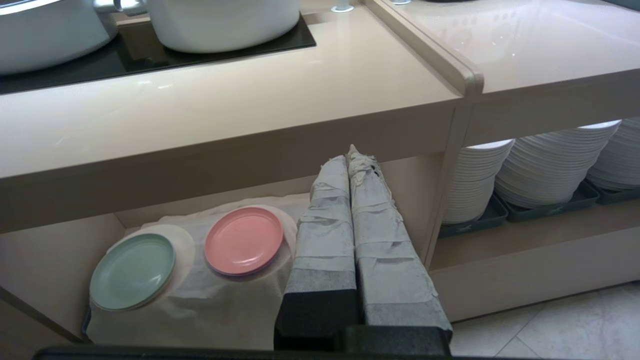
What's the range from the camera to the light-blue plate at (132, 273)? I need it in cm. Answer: 76.3
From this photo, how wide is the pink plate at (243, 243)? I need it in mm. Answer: 193
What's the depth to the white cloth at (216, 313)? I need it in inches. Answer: 28.8
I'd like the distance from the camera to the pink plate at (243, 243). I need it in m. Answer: 0.799
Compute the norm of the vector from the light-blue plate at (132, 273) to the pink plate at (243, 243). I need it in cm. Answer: 26.8
